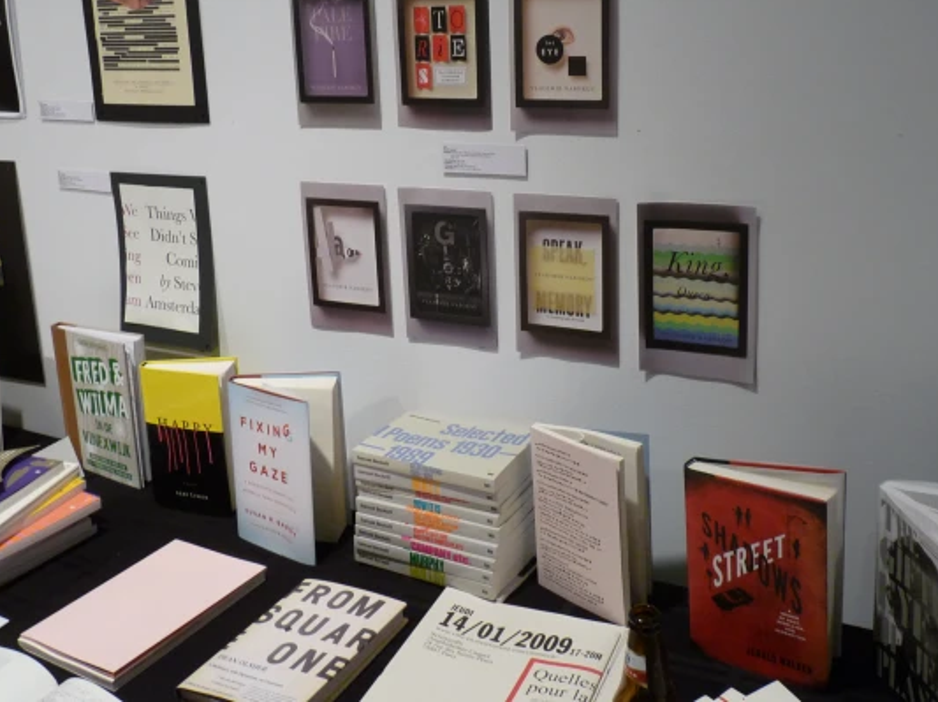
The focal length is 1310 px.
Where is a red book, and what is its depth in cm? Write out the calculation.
Pixel: (766, 567)
Opposite edges: (748, 463), (785, 681)
Span in the image = √((785 − 748)² + (681 − 463)²) = 221 px
Physical span ≈ 19.7 cm
Distance = focal length × physical span ÷ span in the image = 1310 × 19.7 ÷ 221 = 116.8 cm
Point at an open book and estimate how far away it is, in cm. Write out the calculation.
Pixel: (592, 519)
Opposite edges: (572, 428), (615, 623)
Span in the image = √((615 − 572)² + (623 − 428)²) = 200 px
Physical span ≈ 19.0 cm
Distance = focal length × physical span ÷ span in the image = 1310 × 19.0 ÷ 200 = 124.5 cm
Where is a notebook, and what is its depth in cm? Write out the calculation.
Pixel: (141, 613)
Opposite edges: (37, 657), (257, 563)
Span in the image = √((257 − 37)² + (657 − 563)²) = 239 px
Physical span ≈ 23.6 cm
Distance = focal length × physical span ÷ span in the image = 1310 × 23.6 ÷ 239 = 129.4 cm
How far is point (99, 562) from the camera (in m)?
1.41
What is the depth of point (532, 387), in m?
1.41
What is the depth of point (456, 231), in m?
1.41
